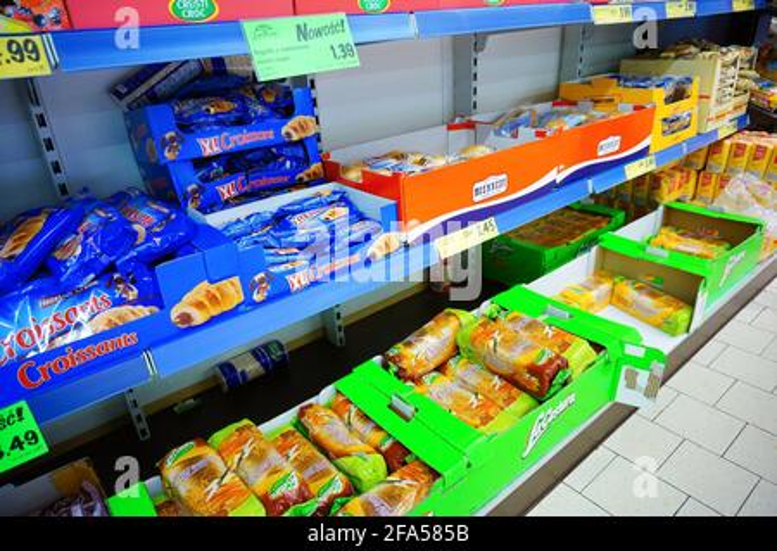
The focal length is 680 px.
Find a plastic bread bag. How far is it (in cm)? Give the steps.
Position in the image: (515, 358)
Opposite edges: (463, 330), (563, 384)
Size in pixels = √((563 - 463)² + (384 - 330)²) = 114 px
Real size ≈ 22.2 cm
Distance = focal length · real size / size in pixels = 680 · 22.2 / 114 = 132.4 cm
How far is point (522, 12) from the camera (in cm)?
125.0
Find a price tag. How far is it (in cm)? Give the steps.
Position in the image: (301, 45)
Opposite edges: (249, 47), (353, 44)
Size in pixels = √((353 - 249)² + (47 - 44)²) = 104 px
Real size ≈ 15.0 cm
Distance = focal length · real size / size in pixels = 680 · 15.0 / 104 = 98.1 cm
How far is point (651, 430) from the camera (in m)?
1.55
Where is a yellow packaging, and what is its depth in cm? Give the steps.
Position in the image: (589, 292)
Opposite edges: (558, 299), (612, 285)
Size in pixels = √((612 - 558)² + (299 - 285)²) = 56 px
Real size ≈ 14.3 cm
Distance = focal length · real size / size in pixels = 680 · 14.3 / 56 = 173.6 cm
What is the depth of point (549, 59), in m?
2.12
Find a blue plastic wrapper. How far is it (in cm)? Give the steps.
Position in the image: (92, 244)
Opposite edges: (59, 280), (120, 213)
Size in pixels = √((120 - 59)² + (280 - 213)²) = 91 px
Real size ≈ 13.4 cm
Distance = focal length · real size / size in pixels = 680 · 13.4 / 91 = 100.1 cm
